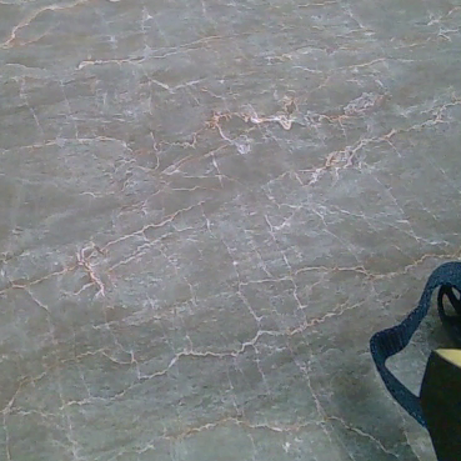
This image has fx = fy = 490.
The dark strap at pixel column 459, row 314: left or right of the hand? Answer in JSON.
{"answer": "right"}
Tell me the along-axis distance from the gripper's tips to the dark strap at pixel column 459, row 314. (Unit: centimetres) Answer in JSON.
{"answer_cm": 6.1}
